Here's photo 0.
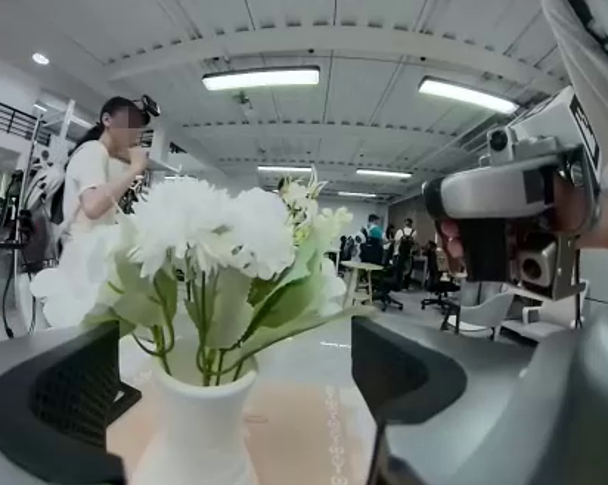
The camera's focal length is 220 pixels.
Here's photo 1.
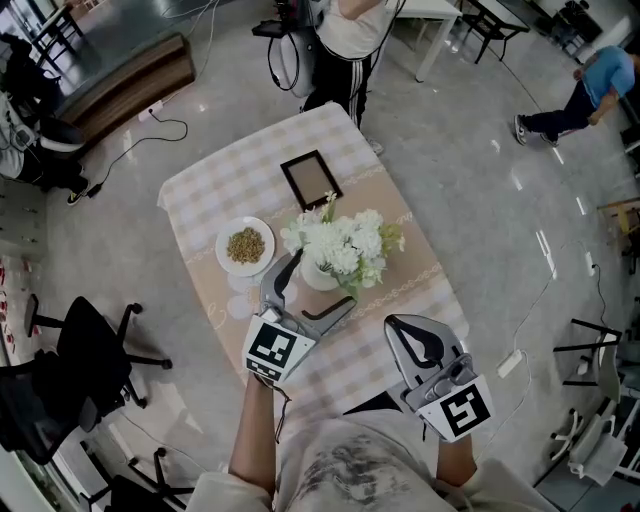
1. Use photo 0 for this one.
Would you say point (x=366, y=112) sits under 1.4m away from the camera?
No
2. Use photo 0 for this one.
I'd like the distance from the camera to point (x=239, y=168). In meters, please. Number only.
4.47
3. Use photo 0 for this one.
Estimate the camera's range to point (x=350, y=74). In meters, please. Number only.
2.20
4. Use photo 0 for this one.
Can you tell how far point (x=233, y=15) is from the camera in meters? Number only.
1.29
